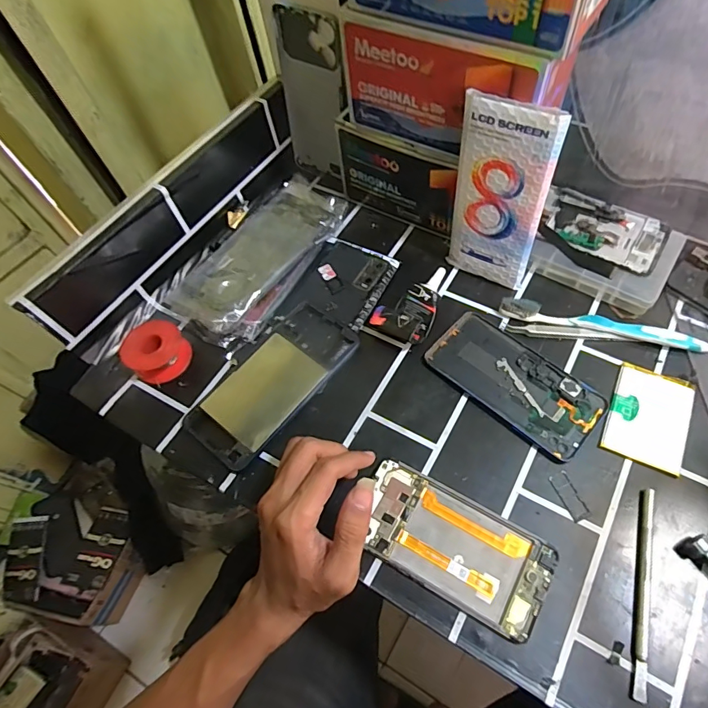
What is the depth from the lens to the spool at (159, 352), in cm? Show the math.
Opposite edges: (132, 329), (180, 376)
True span across the line of sight ≈ 6.3 cm
Span in pixels = √((180 - 132)² + (376 - 329)²) = 67 px
Focal length ≈ 450 px
Depth = focal length × true span / span in pixels = 450 × 6.3 / 67 = 42.3 cm
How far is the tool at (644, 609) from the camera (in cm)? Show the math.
Opposite edges: (645, 488), (637, 703)
True span across the line of sight ≈ 15.3 cm
Span in pixels = √((645 - 637)² + (703 - 488)²) = 215 px
Depth = focal length × true span / span in pixels = 450 × 15.3 / 215 = 32.0 cm
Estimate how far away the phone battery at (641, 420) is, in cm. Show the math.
Opposite edges: (663, 375), (638, 463)
True span across the line of sight ≈ 7.7 cm
Span in pixels = √((663 - 638)² + (463 - 375)²) = 91 px
Depth = focal length × true span / span in pixels = 450 × 7.7 / 91 = 38.1 cm
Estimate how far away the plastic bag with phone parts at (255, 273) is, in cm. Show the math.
Opposite edges: (335, 197), (203, 340)
True span across the line of sight ≈ 20.0 cm
Span in pixels = √((335 - 203)² + (340 - 197)²) = 195 px
Depth = focal length × true span / span in pixels = 450 × 20.0 / 195 = 46.2 cm
